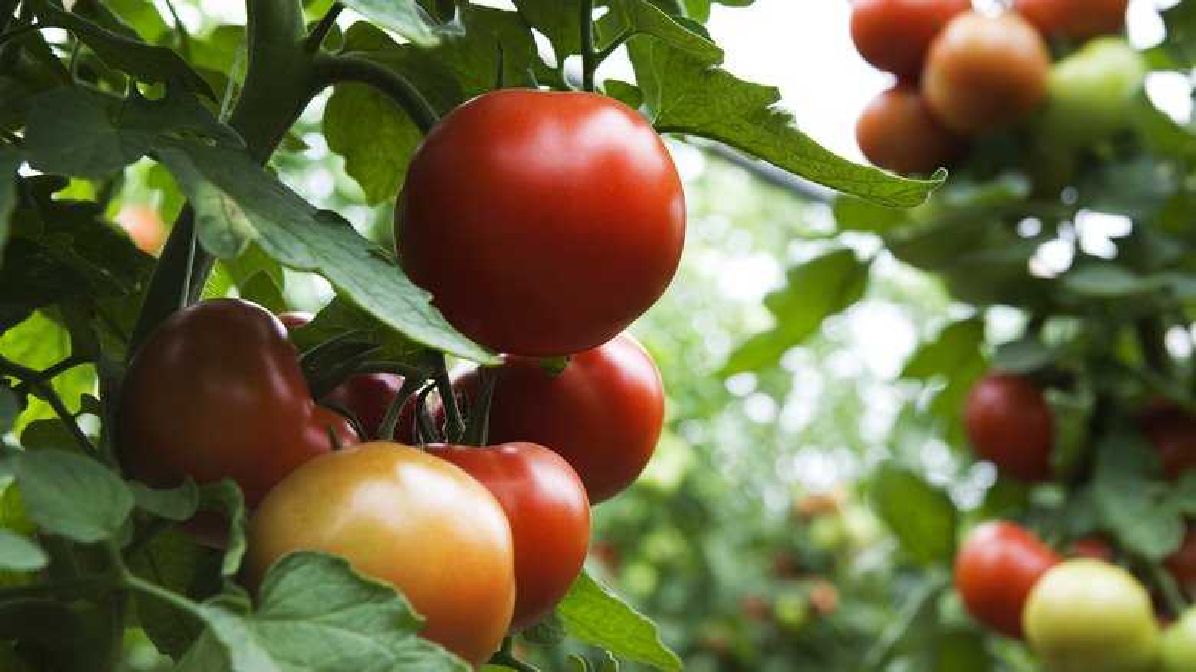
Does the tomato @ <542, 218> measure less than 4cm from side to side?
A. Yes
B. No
B
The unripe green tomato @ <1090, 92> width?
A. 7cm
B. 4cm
A
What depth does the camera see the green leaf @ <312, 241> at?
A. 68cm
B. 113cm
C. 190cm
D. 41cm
D
